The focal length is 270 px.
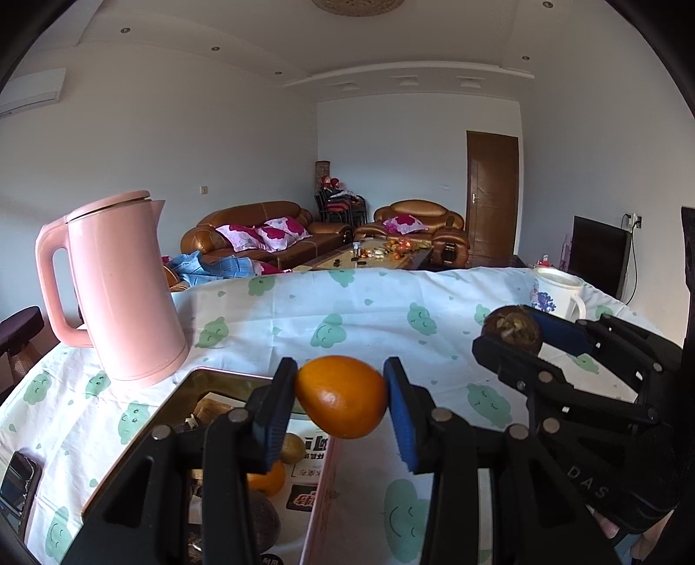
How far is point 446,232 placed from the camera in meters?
3.258

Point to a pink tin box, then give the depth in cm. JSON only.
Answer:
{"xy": [322, 491], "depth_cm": 12.9}

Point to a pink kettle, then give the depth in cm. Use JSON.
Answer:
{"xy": [122, 291], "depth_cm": 22.1}

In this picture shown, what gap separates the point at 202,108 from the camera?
2085 millimetres

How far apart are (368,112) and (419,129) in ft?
3.049

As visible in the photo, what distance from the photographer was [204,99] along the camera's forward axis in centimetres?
206.4

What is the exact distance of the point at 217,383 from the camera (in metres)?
0.237

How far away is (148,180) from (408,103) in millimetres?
3960

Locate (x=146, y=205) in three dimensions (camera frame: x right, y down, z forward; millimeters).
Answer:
(-225, -107, 235)

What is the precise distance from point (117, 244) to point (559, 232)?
338.2 cm

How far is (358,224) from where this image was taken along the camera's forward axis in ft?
13.654

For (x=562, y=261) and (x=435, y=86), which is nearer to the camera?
(x=562, y=261)

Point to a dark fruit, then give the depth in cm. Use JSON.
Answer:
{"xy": [261, 517], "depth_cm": 10.5}

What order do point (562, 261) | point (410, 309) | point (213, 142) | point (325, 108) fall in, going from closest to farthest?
point (410, 309), point (562, 261), point (213, 142), point (325, 108)

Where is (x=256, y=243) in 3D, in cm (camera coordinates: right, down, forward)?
(-77.2, -50.0, 233.9)

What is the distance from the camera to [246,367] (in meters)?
0.303

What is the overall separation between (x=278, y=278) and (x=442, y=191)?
413.3 centimetres

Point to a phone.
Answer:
[15, 483]

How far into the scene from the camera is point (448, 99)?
3170 millimetres

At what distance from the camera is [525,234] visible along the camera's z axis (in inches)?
128.44

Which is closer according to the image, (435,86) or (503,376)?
(503,376)
